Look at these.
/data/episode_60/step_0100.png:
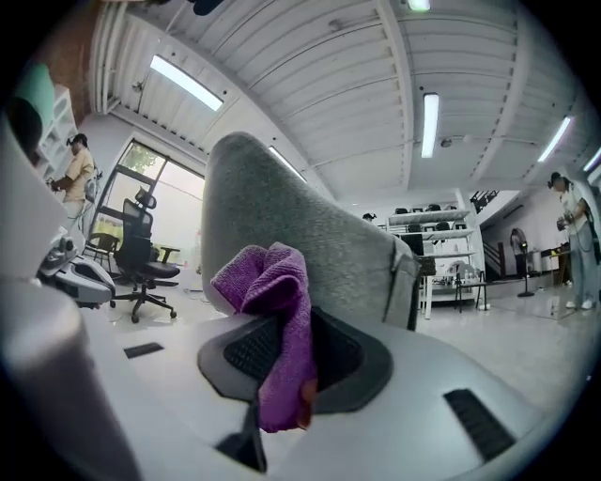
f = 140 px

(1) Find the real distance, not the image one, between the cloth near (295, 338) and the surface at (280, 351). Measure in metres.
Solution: 0.02
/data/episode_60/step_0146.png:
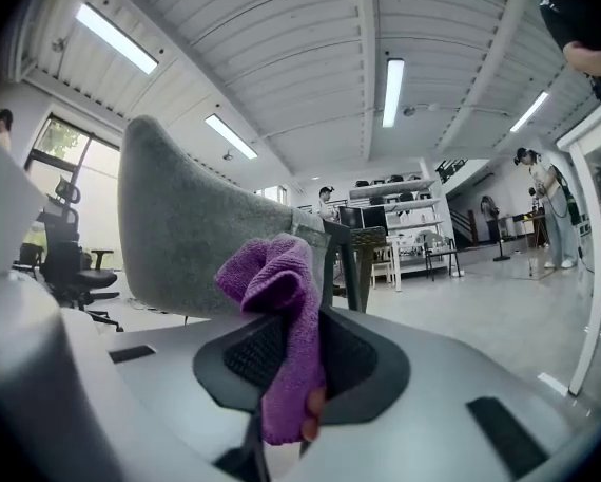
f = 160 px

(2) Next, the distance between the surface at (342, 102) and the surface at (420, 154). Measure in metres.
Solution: 2.60
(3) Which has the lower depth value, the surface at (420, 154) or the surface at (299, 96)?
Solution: surface at (299, 96)
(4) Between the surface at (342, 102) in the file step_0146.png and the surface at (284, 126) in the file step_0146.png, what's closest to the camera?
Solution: surface at (342, 102) in the file step_0146.png
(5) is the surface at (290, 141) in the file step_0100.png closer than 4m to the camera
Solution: Yes.
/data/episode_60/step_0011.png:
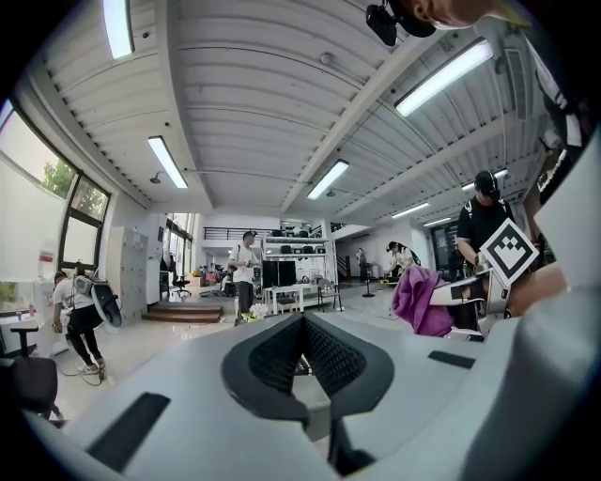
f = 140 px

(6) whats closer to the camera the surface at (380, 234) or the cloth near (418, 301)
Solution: cloth near (418, 301)
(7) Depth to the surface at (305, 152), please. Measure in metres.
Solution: 2.17
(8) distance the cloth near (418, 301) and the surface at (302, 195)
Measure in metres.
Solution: 3.74
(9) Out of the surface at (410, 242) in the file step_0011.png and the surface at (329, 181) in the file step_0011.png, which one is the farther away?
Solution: surface at (410, 242) in the file step_0011.png
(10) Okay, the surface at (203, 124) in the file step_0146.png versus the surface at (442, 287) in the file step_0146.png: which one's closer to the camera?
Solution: surface at (442, 287) in the file step_0146.png
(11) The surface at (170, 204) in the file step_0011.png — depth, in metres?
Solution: 3.02
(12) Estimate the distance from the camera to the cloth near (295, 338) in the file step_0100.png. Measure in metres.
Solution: 0.09
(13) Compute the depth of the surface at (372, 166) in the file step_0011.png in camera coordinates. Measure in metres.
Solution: 2.49
